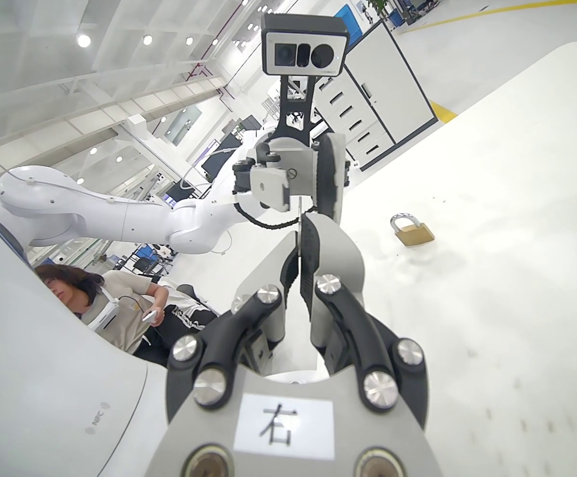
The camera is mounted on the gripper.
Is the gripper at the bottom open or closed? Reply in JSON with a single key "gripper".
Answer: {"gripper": "closed"}
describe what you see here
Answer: A wrist camera looks past a grey and black gripper at a white work surface with a small item on it, with a white robot arm, a camera on a mount, a seated person and a bright lab in the background.
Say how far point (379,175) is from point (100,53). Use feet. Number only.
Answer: 18.2
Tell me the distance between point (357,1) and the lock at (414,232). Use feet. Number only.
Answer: 23.2
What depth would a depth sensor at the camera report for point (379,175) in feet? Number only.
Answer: 1.8
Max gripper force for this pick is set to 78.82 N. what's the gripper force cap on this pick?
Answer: The gripper force is capped at 78.82 N.
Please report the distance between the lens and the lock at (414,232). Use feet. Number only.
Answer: 1.1
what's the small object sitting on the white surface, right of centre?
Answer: It's a brass-coloured padlock with a silver shackle.
